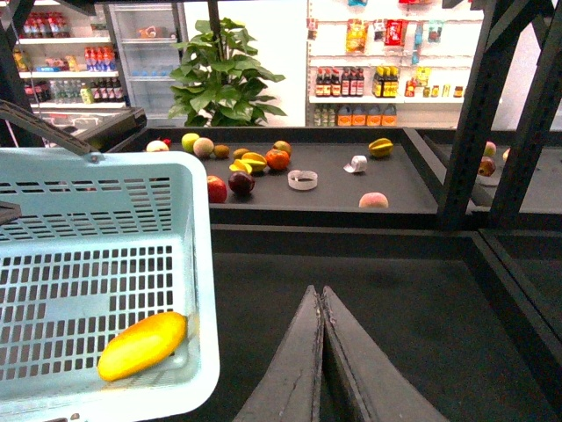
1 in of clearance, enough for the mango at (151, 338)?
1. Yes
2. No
2.
